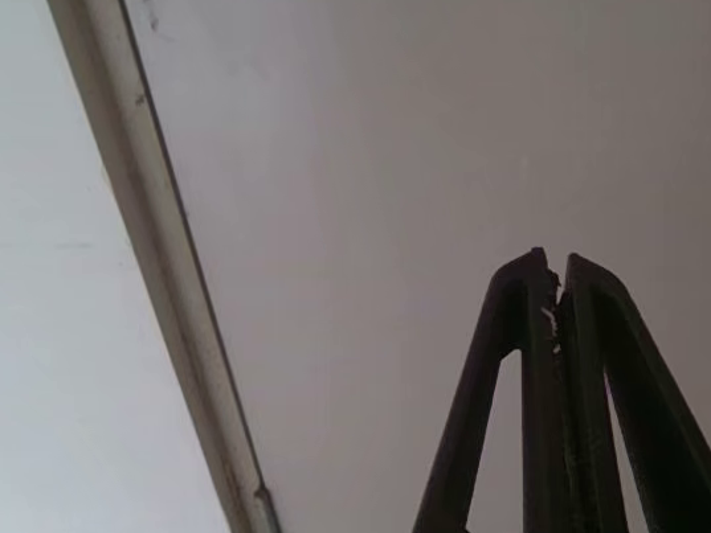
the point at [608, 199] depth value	0.627m
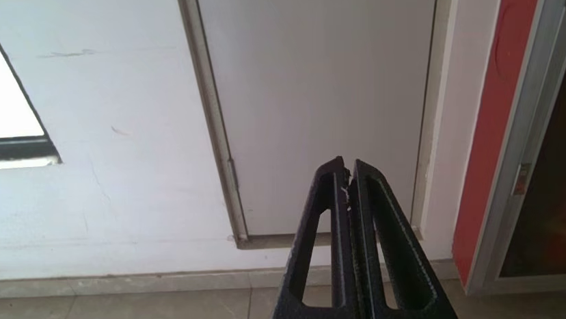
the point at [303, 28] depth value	0.992m
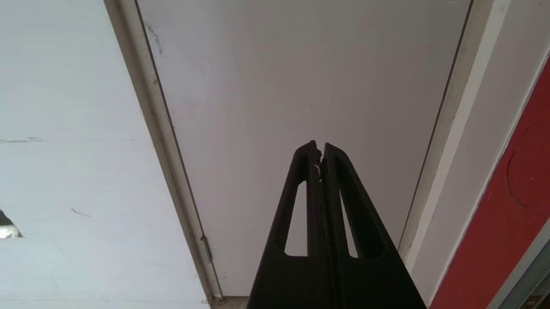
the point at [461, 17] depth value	0.517m
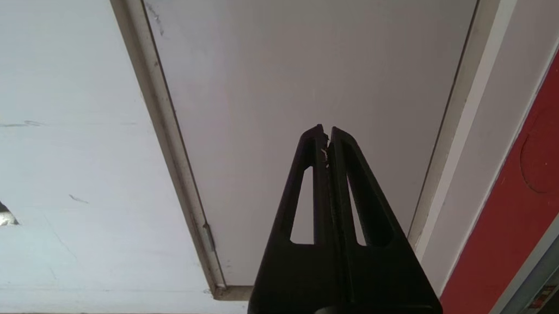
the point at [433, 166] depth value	0.724m
